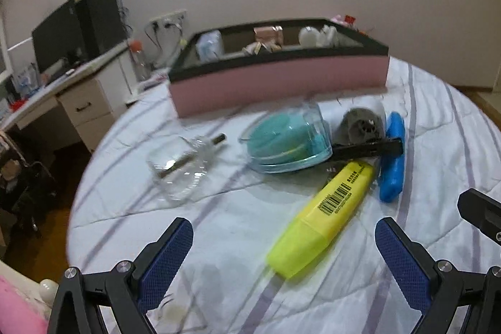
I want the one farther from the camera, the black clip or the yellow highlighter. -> black clip
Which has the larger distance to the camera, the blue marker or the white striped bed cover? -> blue marker
